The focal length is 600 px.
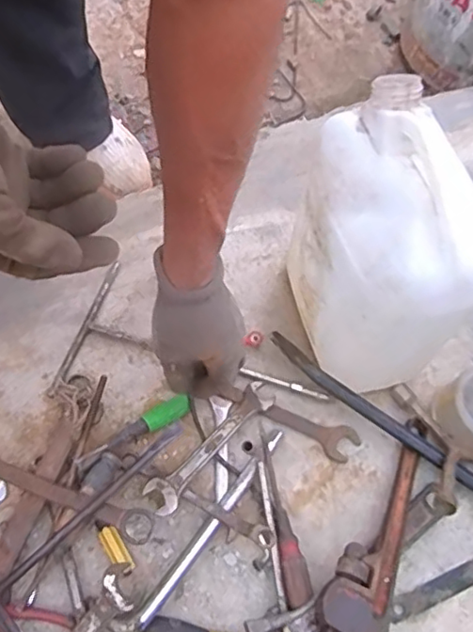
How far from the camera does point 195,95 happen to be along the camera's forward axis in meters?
0.384

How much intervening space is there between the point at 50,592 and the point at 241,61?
51.0 cm

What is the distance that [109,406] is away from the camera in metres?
0.657

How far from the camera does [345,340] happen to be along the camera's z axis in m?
0.579

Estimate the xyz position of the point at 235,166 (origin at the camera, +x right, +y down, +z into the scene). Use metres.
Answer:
(-0.002, -0.104, 0.422)

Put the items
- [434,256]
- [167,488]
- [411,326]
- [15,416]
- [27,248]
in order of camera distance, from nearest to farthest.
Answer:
[27,248], [434,256], [411,326], [167,488], [15,416]

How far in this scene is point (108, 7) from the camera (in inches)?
48.42

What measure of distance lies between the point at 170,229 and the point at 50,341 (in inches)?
11.64

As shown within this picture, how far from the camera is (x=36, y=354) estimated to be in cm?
68.3

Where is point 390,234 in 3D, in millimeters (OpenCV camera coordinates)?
(121, -65, 493)

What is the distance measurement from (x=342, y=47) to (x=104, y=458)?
1.003m

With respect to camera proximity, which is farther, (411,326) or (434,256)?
(411,326)

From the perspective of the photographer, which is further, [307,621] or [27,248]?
[307,621]

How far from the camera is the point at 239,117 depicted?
1.258ft

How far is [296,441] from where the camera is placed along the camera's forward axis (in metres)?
0.651

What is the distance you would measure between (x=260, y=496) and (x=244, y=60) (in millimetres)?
429

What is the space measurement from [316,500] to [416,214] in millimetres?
310

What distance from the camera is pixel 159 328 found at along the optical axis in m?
0.511

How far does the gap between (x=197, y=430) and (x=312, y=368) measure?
0.457ft

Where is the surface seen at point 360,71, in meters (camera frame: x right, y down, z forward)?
(0.242, -0.486, 1.221)

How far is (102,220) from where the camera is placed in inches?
14.41

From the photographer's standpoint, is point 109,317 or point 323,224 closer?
point 323,224

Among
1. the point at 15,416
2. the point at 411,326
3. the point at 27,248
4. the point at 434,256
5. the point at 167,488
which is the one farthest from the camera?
the point at 15,416
